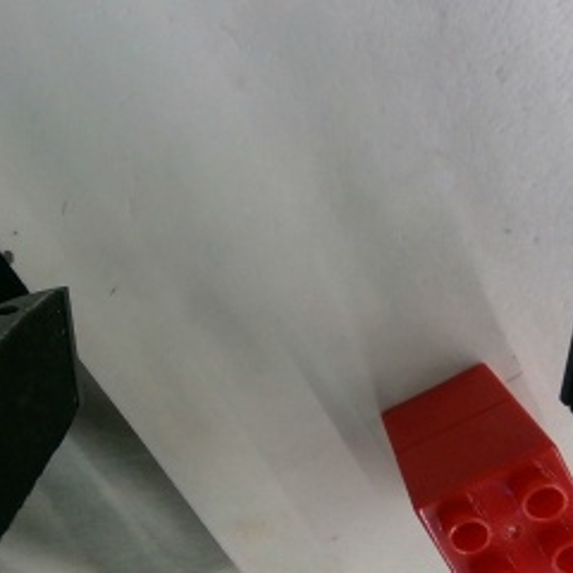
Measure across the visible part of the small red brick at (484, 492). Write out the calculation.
Actual size: about 3.0 cm
Opposite edges: (424, 524), (560, 454)
Size in pixels = sqrt((560 - 424)^2 + (524 - 454)^2) = 153 px
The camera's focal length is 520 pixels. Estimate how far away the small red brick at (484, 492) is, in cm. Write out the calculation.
Depth = focal length * actual size / size in pixels = 520 * 3.0 / 153 = 10.2 cm
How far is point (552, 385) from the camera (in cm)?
13.9
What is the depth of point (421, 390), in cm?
13.9
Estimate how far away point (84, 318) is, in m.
0.13
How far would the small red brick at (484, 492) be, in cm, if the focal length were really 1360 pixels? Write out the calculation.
Depth = focal length * actual size / size in pixels = 1360 * 3.0 / 153 = 26.7 cm
